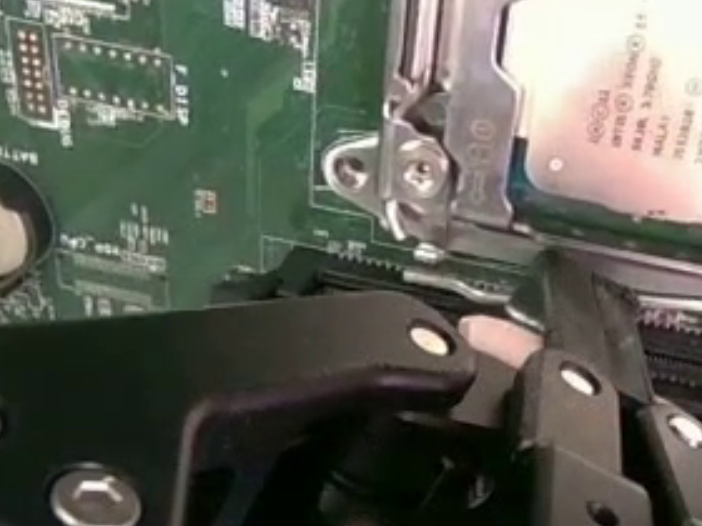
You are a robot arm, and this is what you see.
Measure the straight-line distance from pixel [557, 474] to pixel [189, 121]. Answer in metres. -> 0.099
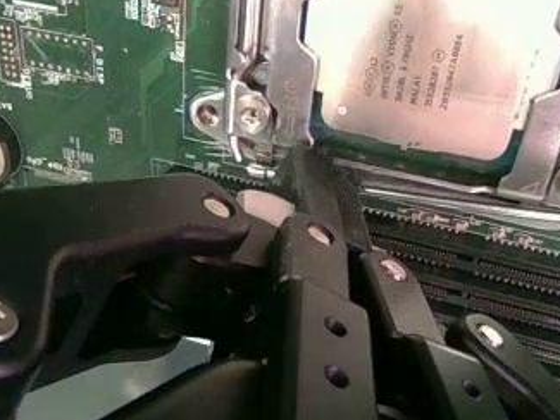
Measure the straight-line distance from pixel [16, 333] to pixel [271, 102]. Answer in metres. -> 0.090
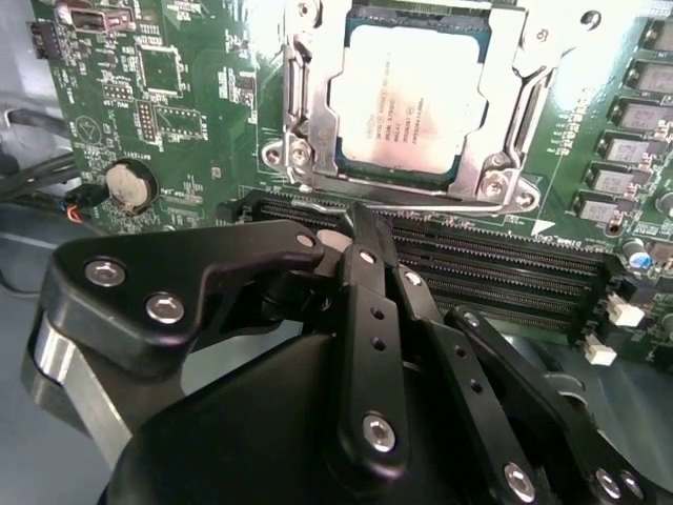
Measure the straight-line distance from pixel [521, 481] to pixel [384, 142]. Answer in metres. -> 0.106
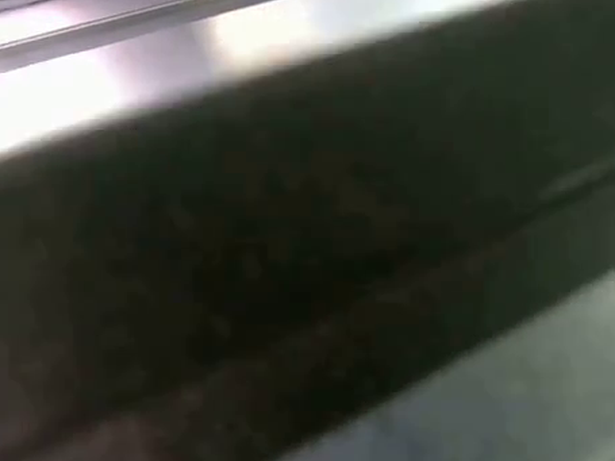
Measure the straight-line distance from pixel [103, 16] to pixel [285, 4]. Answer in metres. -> 0.070
